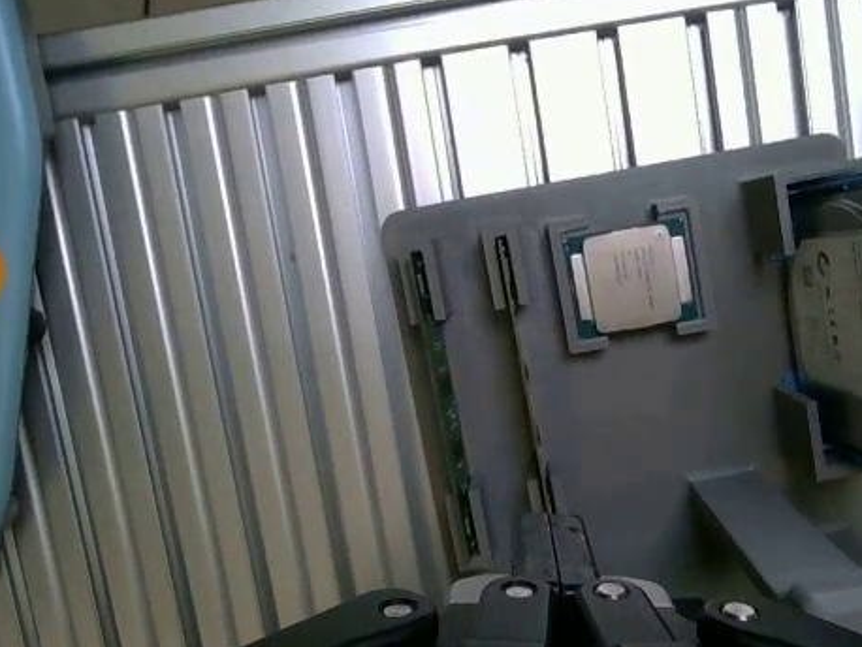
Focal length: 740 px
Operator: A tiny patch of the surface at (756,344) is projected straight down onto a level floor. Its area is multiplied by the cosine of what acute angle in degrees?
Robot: 1
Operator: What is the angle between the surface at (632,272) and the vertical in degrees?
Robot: 90
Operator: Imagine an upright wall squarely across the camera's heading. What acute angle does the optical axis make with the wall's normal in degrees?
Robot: 82
